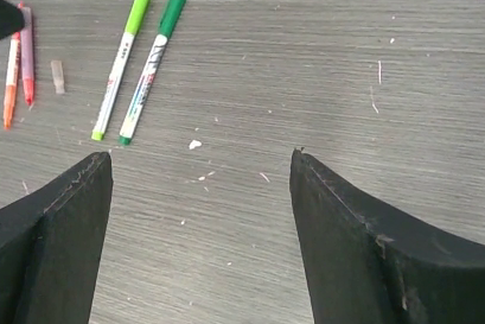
> Distance from the end of the fingers to the translucent pink pen, please. No need to be exact.
37 centimetres from the fingertips.
> You're trying to reach the lime-green cap at column 140, row 6. Move left or right?
I'm going with left.
> How far does the camera sit from the lime-green cap at column 140, row 6? No need to be exact.
Depth: 42 centimetres.
> From fingertips to the small green pen cap at column 177, row 0, what's the distance? No need to be exact.
About 28 centimetres straight-line.
